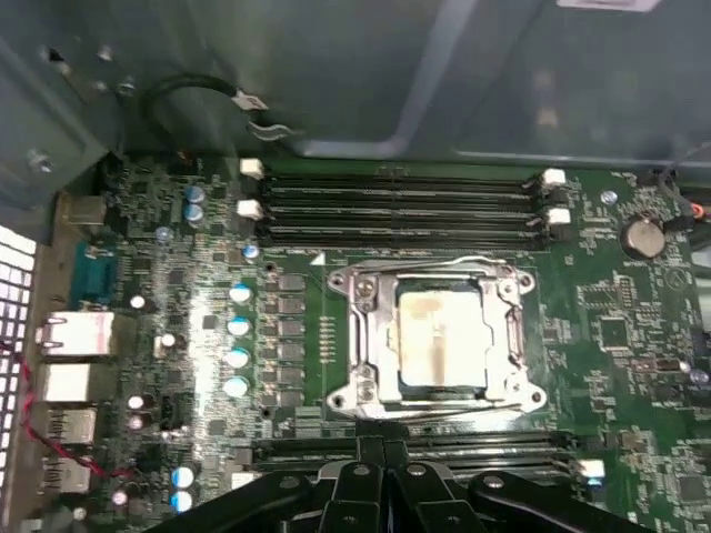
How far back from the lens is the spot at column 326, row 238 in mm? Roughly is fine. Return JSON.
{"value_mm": 216}
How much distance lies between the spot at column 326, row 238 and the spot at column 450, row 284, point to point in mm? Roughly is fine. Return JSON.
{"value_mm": 65}
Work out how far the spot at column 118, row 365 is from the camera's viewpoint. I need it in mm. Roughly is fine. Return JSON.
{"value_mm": 194}
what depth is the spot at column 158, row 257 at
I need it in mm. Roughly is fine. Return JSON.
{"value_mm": 209}
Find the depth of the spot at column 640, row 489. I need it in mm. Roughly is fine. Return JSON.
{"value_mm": 209}
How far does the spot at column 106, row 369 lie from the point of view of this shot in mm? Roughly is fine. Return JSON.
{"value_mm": 183}
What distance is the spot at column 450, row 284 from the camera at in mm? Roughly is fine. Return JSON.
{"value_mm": 216}
